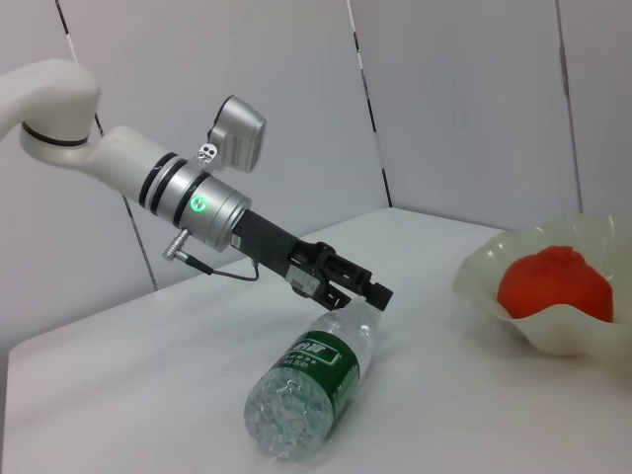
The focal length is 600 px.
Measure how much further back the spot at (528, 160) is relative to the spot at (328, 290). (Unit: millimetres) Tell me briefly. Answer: 152 mm.
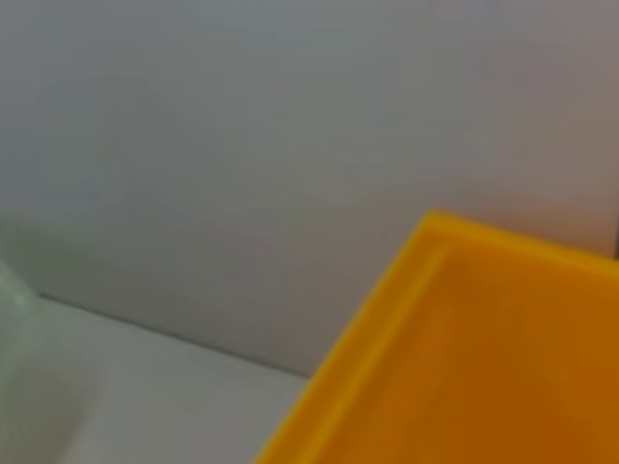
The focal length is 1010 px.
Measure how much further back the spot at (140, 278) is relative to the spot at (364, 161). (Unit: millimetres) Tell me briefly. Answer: 88 mm.
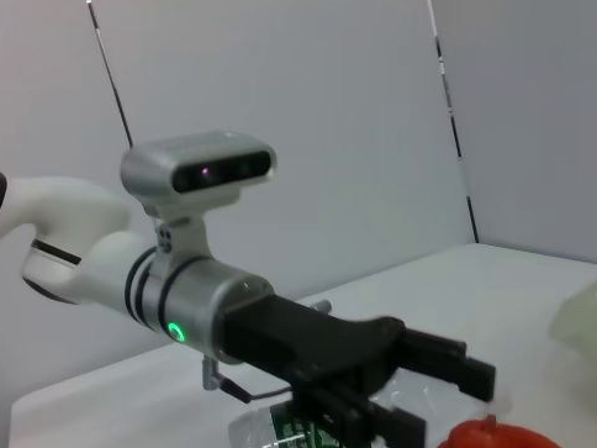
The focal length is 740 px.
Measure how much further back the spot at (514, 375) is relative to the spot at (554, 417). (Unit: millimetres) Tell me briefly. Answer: 79 mm.
